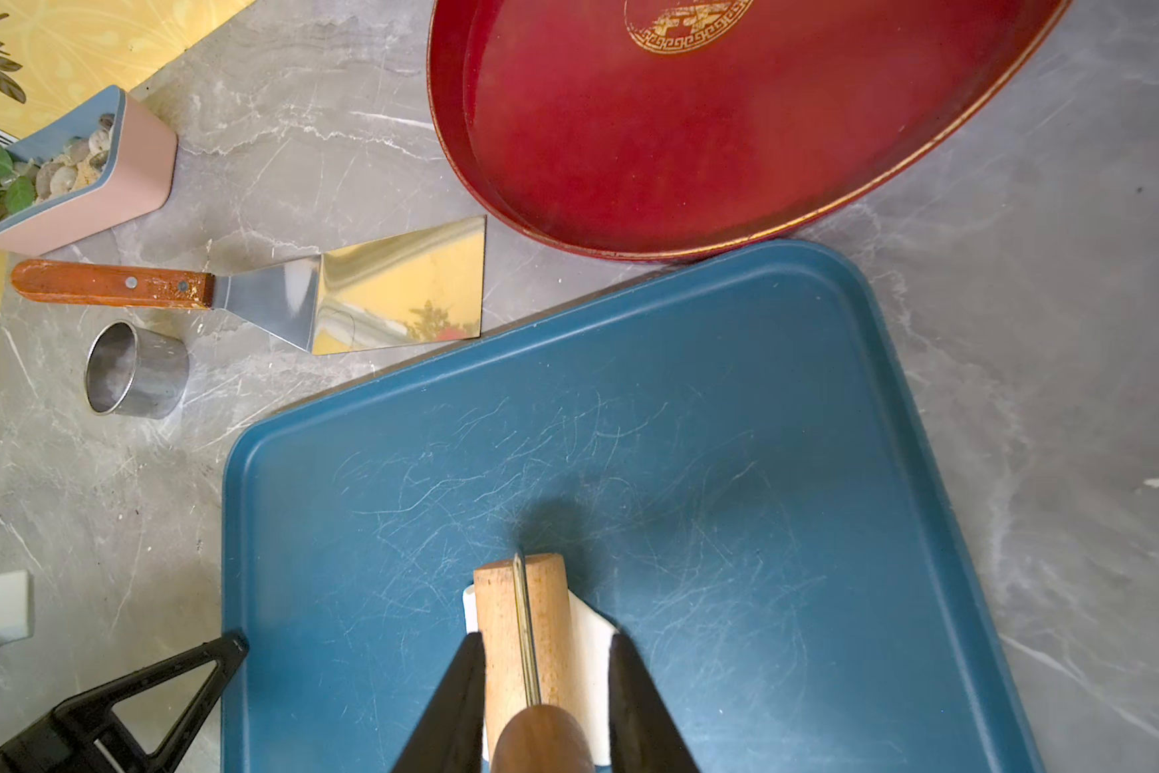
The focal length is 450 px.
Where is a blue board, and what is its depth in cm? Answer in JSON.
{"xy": [682, 434], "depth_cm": 19.8}
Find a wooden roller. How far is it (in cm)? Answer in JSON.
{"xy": [545, 567], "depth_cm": 18.3}
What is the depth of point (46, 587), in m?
0.366
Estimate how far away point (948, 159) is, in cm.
18.0
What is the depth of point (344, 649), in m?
0.246
